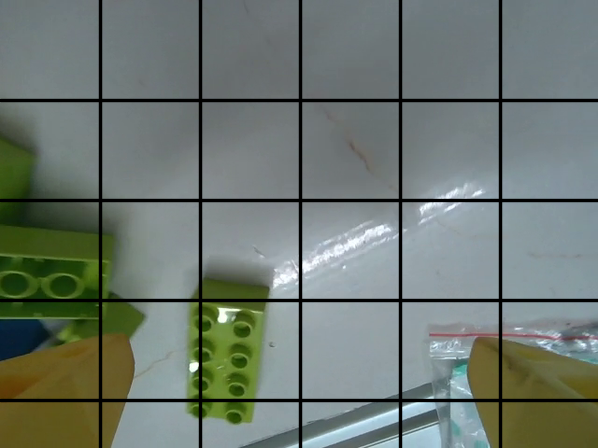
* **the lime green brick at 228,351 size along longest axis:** 6.5 centimetres
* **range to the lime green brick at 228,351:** 15.7 centimetres
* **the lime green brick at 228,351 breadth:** 3.1 centimetres
